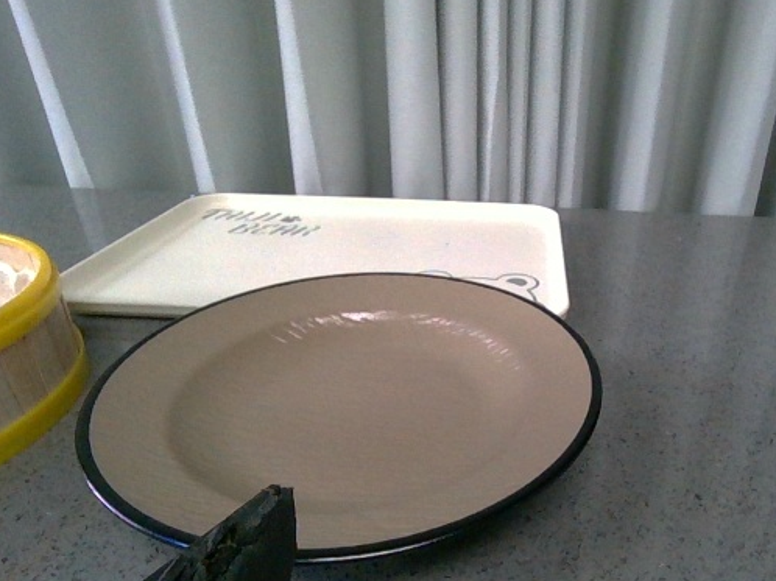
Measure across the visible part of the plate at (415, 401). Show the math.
Physical span ≈ 21.0 cm
Opposite edges: (77, 439), (601, 395)
Apparent span = √((601 - 77)² + (439 - 395)²) = 526 px
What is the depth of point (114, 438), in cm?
24.2
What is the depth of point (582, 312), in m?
0.459
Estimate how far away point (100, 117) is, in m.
0.693
